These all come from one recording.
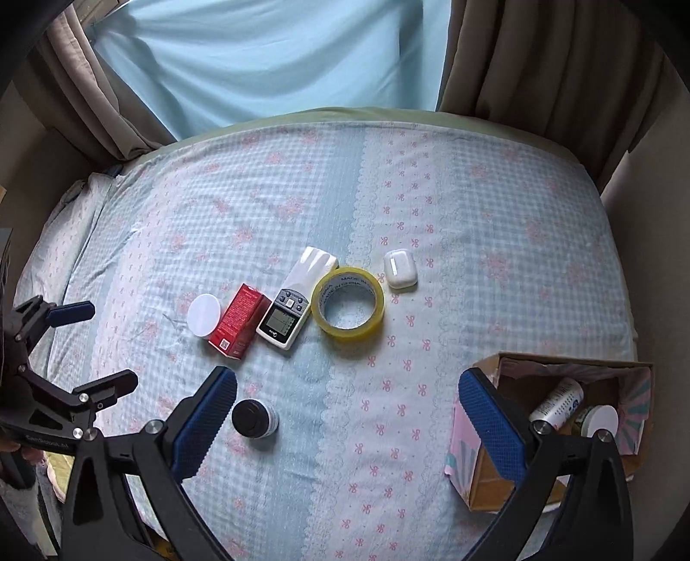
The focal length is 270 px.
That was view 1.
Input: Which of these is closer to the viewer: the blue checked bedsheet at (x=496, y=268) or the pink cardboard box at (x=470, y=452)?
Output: pink cardboard box
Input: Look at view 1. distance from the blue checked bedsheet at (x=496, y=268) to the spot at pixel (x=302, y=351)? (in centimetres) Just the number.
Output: 31.8
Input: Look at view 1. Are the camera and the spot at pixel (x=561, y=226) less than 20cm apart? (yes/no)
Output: no
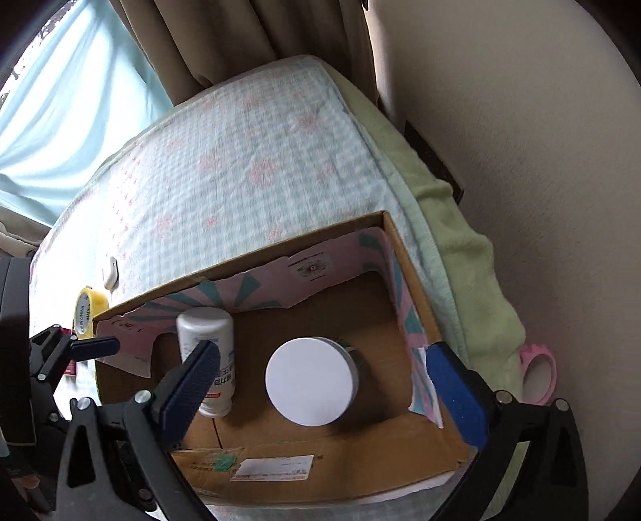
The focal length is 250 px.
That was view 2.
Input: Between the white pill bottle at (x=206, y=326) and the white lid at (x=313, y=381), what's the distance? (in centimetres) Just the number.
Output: 9.7
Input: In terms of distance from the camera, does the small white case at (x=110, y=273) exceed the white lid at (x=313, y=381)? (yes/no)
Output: yes
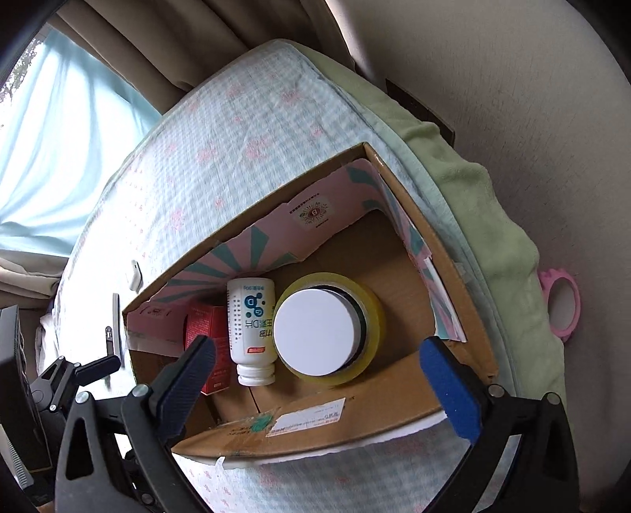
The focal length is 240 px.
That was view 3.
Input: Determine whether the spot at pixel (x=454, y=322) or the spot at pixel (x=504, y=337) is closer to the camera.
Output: spot at pixel (x=454, y=322)
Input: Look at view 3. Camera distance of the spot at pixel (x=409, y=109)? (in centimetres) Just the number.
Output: 48.4
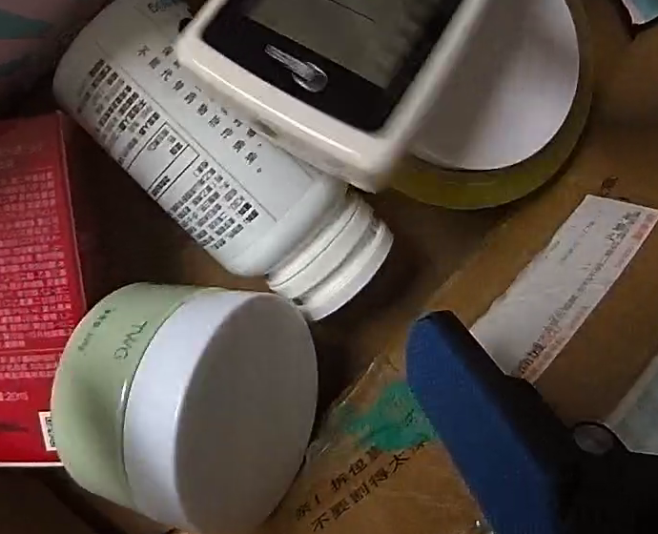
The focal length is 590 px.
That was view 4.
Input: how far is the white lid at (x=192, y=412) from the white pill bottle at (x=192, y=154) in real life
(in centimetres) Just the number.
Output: 6.6
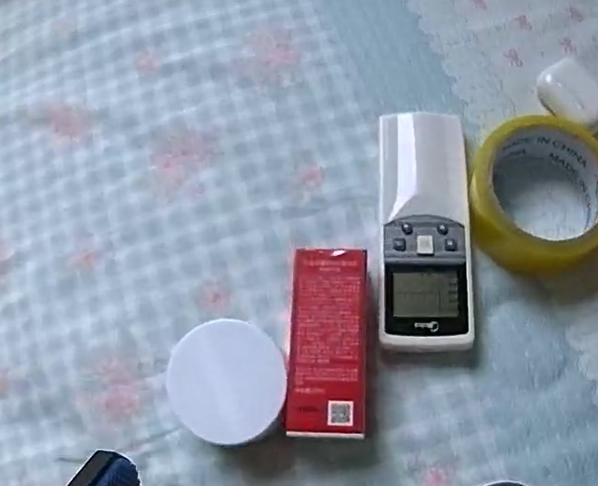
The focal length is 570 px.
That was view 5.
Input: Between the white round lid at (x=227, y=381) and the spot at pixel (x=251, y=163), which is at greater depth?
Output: spot at pixel (x=251, y=163)
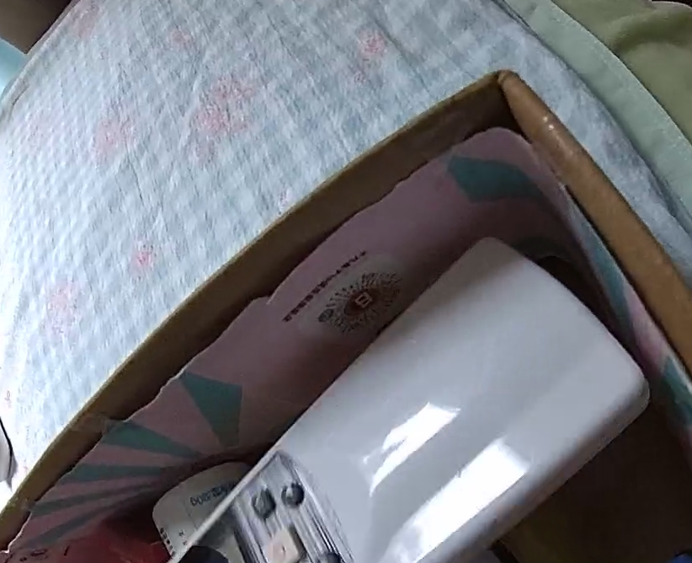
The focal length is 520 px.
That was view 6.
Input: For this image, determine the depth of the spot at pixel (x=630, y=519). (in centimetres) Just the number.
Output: 13.4
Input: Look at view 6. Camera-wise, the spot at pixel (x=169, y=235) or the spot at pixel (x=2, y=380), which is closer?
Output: spot at pixel (x=169, y=235)
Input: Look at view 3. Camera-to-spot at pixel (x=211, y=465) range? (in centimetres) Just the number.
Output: 15.2
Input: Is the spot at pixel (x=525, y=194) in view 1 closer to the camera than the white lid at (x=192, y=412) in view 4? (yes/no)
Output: no
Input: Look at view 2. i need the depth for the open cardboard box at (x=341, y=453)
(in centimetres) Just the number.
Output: 15.0
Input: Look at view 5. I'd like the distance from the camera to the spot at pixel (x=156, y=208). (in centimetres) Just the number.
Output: 38.4
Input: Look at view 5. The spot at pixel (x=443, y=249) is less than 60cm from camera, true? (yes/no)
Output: yes
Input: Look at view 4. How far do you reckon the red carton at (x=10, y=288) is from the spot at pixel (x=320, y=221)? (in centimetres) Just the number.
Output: 8.8
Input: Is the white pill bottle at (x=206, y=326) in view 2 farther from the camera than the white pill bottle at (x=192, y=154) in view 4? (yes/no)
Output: yes
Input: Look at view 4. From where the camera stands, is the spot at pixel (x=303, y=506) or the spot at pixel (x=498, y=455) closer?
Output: spot at pixel (x=498, y=455)
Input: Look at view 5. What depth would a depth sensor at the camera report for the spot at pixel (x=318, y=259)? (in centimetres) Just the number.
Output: 32.1
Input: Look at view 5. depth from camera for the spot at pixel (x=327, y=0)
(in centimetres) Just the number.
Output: 42.9
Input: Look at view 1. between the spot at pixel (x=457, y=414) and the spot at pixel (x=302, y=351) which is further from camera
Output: spot at pixel (x=302, y=351)
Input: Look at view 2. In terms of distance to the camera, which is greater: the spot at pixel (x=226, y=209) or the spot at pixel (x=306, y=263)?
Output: spot at pixel (x=226, y=209)
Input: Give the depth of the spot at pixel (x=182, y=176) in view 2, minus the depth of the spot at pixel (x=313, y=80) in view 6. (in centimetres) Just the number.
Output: 9.2
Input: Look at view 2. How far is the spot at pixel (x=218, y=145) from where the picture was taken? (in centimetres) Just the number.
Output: 34.1
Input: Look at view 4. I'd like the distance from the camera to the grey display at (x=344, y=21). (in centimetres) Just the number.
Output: 12.7
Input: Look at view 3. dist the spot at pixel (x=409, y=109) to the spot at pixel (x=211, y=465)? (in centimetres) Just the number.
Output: 75.0
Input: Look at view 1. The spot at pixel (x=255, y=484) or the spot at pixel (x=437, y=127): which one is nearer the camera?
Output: spot at pixel (x=255, y=484)
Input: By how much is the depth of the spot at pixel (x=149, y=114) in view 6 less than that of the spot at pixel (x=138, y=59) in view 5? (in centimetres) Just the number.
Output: 11.6
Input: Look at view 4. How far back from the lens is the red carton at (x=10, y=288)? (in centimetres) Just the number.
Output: 14.5
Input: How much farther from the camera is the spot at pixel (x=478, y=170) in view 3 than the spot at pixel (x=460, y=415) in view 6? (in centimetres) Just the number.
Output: 10.4
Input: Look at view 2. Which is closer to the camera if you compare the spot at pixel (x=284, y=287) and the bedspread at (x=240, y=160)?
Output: spot at pixel (x=284, y=287)
